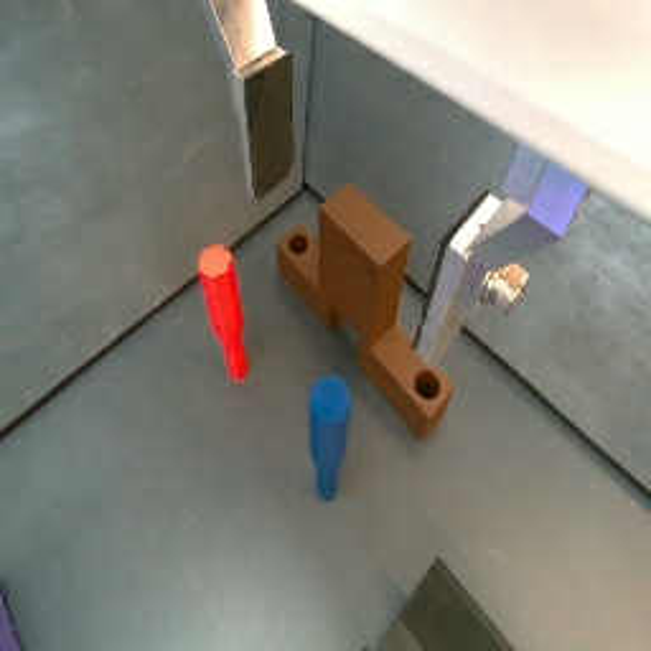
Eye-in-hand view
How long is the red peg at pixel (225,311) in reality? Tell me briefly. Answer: 0.099 metres, roughly.
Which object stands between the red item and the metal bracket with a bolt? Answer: the brown block
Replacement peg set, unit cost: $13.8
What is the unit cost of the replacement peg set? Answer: $13.8
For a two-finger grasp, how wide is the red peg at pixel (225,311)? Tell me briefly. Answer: Just about 0.023 metres.
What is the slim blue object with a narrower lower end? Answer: a blue peg
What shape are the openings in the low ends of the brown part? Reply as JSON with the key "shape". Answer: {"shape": "round"}
